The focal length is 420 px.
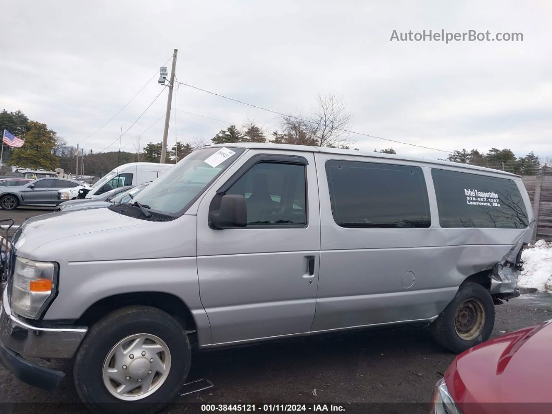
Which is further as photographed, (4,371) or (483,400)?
(4,371)

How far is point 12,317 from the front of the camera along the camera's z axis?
2988 millimetres

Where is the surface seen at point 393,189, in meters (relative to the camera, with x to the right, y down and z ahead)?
(1.21, -0.18, 4.36)

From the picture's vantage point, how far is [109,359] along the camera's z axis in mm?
2990

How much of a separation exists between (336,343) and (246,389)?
1590 millimetres

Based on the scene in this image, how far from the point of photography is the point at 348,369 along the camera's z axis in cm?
420

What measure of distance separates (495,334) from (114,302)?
4870 mm

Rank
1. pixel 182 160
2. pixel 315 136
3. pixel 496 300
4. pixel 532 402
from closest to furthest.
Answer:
pixel 532 402
pixel 182 160
pixel 496 300
pixel 315 136

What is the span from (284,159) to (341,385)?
2.11 m

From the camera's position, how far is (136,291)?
306cm

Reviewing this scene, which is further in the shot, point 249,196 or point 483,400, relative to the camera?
point 249,196

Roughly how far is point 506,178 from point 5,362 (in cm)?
561

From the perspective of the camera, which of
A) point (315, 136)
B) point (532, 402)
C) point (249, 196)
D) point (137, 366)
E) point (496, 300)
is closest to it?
point (532, 402)

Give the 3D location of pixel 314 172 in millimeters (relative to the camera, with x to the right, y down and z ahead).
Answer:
(358, -317, 3900)

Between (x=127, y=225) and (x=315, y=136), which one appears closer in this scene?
(x=127, y=225)

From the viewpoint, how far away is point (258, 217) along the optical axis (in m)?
3.58

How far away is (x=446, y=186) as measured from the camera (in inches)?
188

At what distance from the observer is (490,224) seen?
16.4 feet

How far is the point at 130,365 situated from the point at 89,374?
0.89ft

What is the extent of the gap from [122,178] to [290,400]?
48.1 feet

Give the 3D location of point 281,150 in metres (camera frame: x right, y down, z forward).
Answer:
(0.05, -0.51, 3.83)

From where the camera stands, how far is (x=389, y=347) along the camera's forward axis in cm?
495

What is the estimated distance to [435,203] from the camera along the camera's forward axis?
15.0 ft
